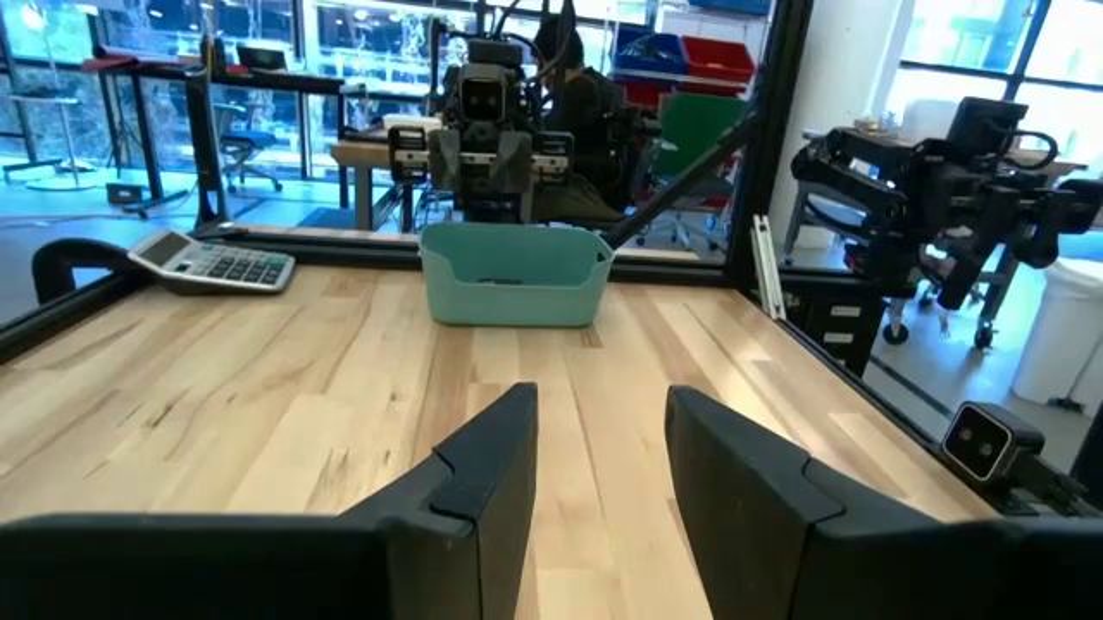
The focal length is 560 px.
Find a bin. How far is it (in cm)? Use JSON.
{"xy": [1059, 372], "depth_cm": 268.0}
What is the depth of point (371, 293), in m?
0.645
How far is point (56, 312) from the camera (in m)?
0.493
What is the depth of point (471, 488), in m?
0.065
